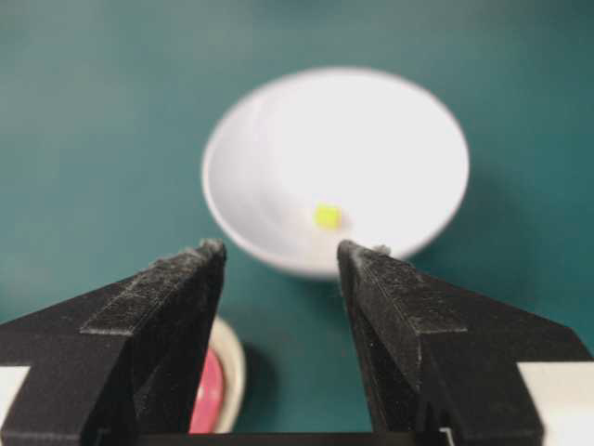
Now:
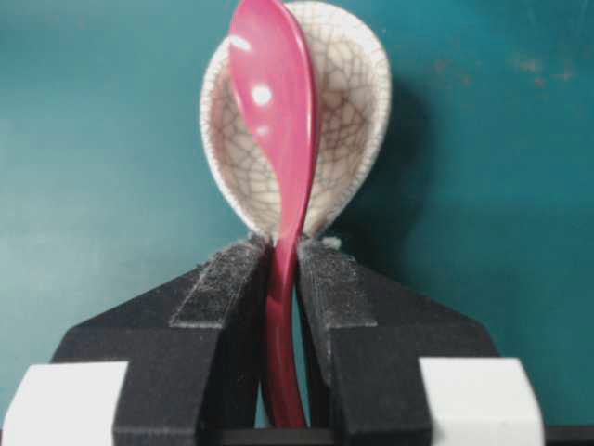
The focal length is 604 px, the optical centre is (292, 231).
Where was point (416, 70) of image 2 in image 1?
[261, 340]
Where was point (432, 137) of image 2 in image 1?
[269, 388]
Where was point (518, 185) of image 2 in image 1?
[320, 419]
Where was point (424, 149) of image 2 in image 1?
[265, 396]
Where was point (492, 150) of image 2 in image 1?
[305, 395]
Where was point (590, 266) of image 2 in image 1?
out of view
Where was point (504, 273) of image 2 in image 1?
out of view
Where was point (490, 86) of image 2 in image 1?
[306, 351]
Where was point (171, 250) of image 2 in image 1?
out of view
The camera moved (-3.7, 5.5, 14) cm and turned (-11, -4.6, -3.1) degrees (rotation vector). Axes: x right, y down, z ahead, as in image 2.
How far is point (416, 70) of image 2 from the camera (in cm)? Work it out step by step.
Same point in image 1: (261, 340)
Lens distortion: small
With the camera's turn undone = (261, 340) rotated by (11, 4.6, 3.1) degrees = (307, 222)
Shift in y = 222 - 70 = 152 px
Pixels from centre = 222 - 231 = -9 px
Depth = (focal length * move down - pixels from centre * move ahead) / shift = (604 * 5.5 - (-9) * 14) / 152 = (3322 - (-126)) / 152 = 3448 / 152 = 22.7 cm
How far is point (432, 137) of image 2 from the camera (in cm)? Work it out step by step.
Same point in image 1: (269, 388)
Lens distortion: small
With the camera's turn undone = (269, 388) rotated by (11, 4.6, 3.1) degrees = (312, 269)
Shift in y = 269 - 137 = 132 px
Pixels from centre = 269 - 231 = 38 px
Depth = (focal length * move down - pixels from centre * move ahead) / shift = (604 * 5.5 - 38 * 14) / 132 = (3322 - 532) / 132 = 2790 / 132 = 21.1 cm
